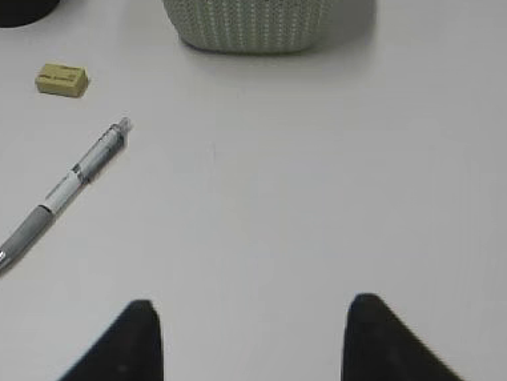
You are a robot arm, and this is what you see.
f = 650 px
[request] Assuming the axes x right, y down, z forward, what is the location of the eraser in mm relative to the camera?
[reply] (-148, -98, 489)
